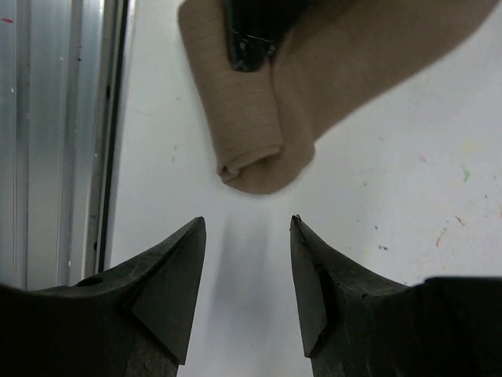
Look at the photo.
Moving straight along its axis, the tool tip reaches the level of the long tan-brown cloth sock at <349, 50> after 88 millimetres.
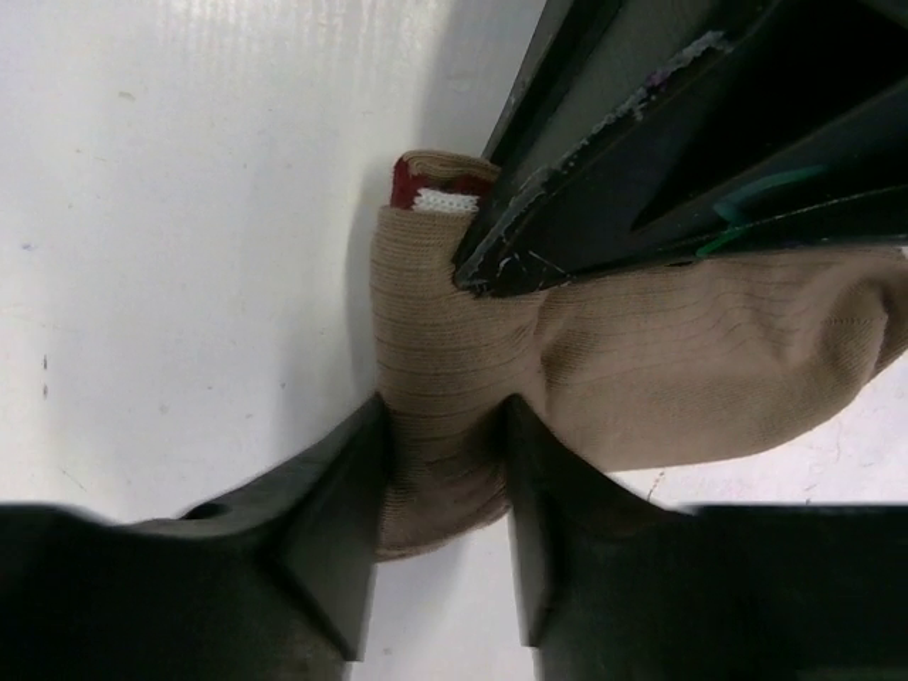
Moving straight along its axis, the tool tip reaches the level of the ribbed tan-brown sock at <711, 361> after 16 millimetres.
